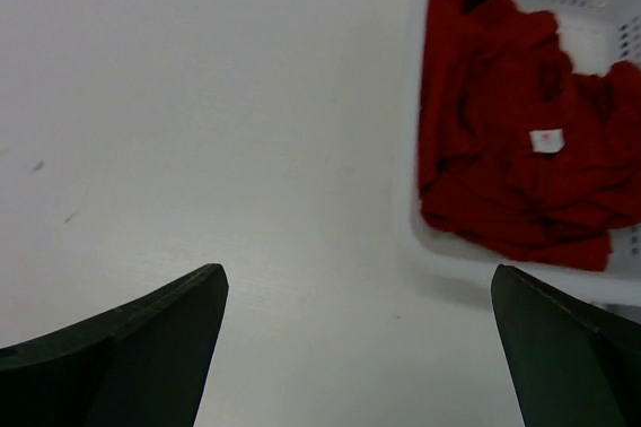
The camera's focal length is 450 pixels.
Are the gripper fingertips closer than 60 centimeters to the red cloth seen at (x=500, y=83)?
yes
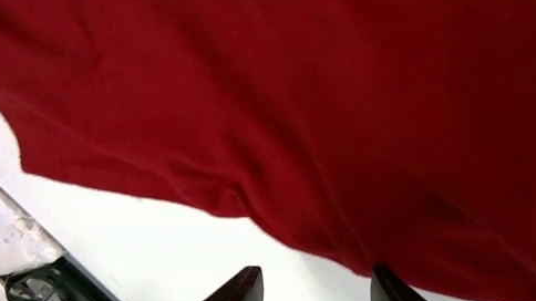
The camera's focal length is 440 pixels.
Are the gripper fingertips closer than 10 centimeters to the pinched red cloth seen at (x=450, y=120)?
yes
